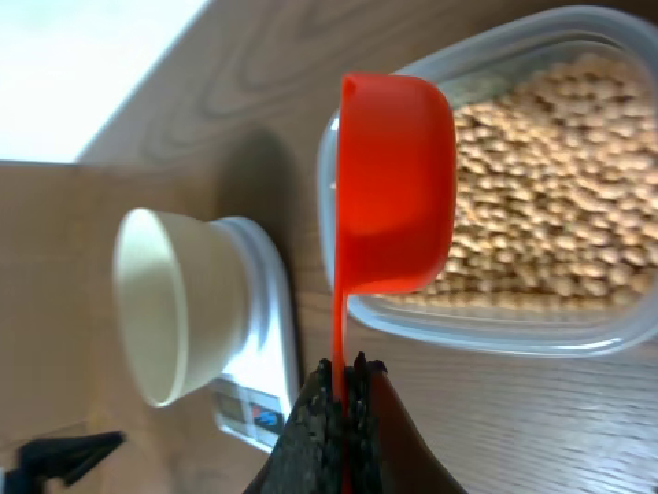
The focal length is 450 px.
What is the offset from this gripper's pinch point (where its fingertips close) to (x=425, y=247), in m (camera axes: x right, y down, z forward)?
(0.021, -0.034, 0.006)

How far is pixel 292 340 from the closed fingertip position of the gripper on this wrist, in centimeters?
29.0

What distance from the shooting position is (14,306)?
38.23 inches

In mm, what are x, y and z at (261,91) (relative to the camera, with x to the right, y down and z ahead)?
(-62, -144, 410)

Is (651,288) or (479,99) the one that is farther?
(479,99)

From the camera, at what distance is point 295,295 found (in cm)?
38.7

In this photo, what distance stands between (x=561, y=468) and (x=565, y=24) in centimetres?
20.5

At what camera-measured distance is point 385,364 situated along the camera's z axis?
0.310 metres

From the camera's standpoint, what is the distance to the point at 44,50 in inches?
21.22

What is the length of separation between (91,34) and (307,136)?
1.111 feet

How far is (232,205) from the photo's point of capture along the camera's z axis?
1.527ft

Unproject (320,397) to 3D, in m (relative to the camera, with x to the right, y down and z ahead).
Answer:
(-0.002, 0.029, 0.085)

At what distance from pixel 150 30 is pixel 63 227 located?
680 mm

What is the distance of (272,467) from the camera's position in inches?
2.46

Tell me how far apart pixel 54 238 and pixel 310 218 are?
894 mm

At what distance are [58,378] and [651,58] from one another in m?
1.190

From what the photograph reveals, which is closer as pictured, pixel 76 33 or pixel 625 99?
pixel 625 99

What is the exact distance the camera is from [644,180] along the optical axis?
144 mm

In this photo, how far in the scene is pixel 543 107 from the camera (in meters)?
0.171

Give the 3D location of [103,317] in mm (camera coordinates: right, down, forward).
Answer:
(-459, 144, 909)

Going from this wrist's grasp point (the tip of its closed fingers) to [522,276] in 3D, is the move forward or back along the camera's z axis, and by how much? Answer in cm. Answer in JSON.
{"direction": "forward", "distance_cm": 8.3}

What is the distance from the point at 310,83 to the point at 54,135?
2.318ft

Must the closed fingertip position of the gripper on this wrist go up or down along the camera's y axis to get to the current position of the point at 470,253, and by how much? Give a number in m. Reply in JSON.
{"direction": "up", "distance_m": 0.032}

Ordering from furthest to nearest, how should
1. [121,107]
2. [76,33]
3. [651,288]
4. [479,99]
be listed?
[121,107]
[76,33]
[479,99]
[651,288]

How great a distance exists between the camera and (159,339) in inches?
17.36

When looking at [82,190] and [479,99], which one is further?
[82,190]

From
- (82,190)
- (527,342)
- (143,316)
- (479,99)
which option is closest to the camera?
(527,342)
